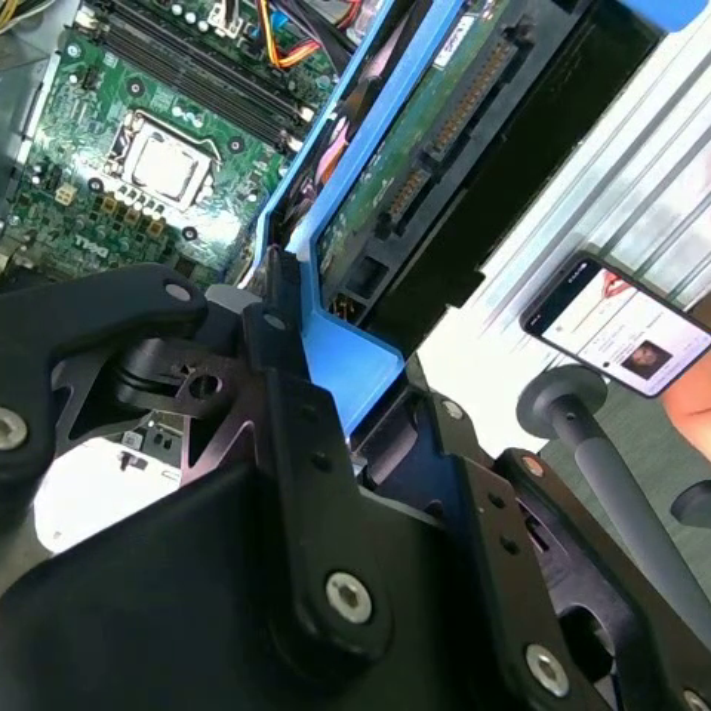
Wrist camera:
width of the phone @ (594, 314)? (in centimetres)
8.1 cm.
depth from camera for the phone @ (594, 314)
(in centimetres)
48.0 cm.
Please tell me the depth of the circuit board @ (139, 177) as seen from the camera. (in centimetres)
41.2 cm.
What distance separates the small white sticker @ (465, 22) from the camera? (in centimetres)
11.9 cm.
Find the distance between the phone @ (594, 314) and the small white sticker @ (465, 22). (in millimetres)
423 mm.
